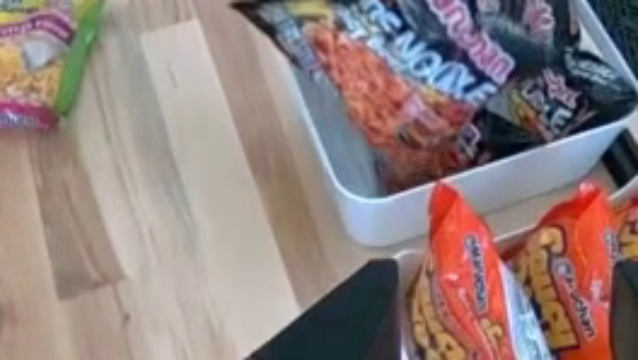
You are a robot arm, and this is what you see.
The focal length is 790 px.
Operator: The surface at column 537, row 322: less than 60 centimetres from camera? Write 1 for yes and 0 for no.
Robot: 1
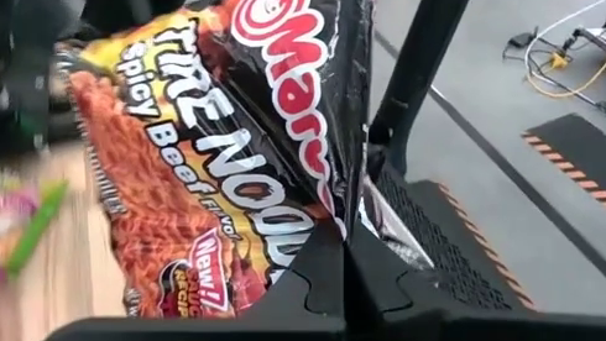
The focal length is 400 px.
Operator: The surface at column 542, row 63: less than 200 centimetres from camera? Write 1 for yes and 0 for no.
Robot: 0
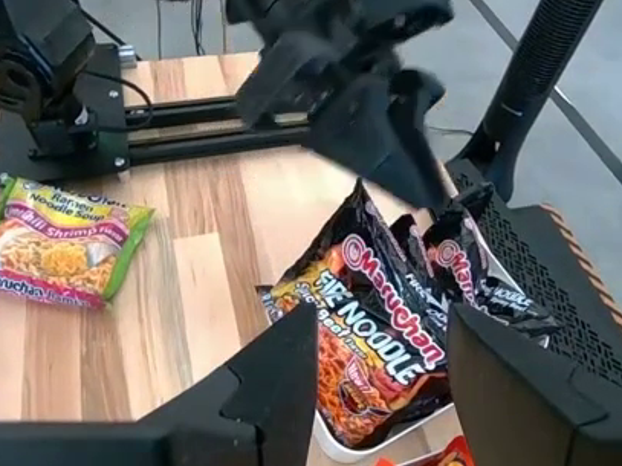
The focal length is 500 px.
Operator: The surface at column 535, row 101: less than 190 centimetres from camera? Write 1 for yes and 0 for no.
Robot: 1
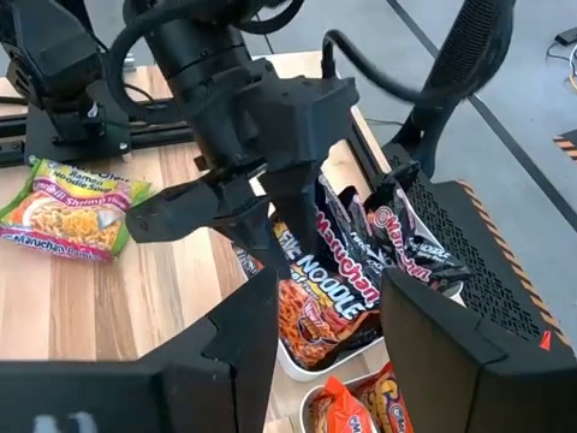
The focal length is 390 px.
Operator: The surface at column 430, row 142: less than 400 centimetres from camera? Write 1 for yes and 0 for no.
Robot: 1
